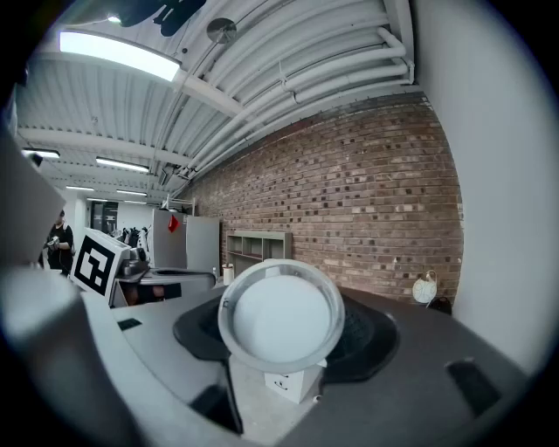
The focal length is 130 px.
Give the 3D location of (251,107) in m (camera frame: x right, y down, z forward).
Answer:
(-0.300, -1.113, 1.030)

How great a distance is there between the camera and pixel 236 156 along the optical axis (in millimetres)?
1877

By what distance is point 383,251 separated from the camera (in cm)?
79.2

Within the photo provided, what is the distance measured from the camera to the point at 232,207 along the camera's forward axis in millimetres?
1819

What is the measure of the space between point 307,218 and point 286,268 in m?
1.09

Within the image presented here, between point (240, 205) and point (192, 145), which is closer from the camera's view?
point (240, 205)

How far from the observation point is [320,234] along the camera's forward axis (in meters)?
1.07

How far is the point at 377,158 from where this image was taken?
824 mm

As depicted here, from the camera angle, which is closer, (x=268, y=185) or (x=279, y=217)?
(x=279, y=217)

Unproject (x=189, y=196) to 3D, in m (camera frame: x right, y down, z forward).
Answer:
(-2.551, -0.698, 3.129)

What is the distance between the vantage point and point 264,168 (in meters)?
1.49

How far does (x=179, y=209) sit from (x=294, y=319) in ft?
9.55

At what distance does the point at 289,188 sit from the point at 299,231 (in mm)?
439

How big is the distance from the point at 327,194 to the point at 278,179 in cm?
57.0

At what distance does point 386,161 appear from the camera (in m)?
0.79

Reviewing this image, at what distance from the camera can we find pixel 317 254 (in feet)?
3.55

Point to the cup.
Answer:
(281, 317)

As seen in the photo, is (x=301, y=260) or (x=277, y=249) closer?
(x=301, y=260)
